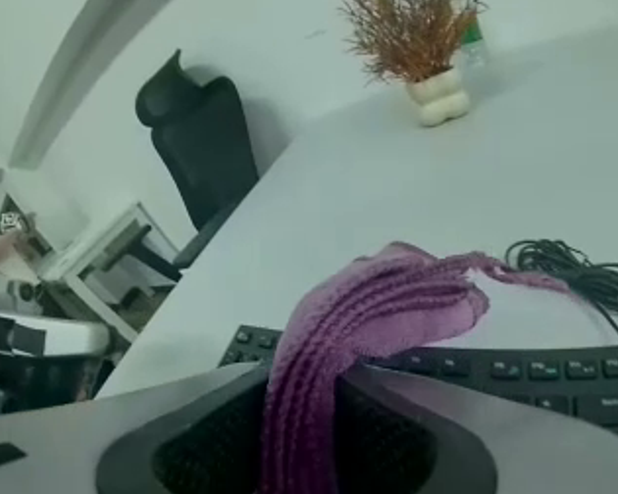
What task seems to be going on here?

Picking up or moving a cloth

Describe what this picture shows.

A gripper holds a pinkish-purple cloth over a white desk with a black keyboard, a bundle of dark cable and a dry plant in a white pot, with a black chair in the background.

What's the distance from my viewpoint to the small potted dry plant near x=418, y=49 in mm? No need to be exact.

382mm

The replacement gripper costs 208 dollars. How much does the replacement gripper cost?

The replacement gripper costs 208 dollars.

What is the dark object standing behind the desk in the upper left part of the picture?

A black office chair

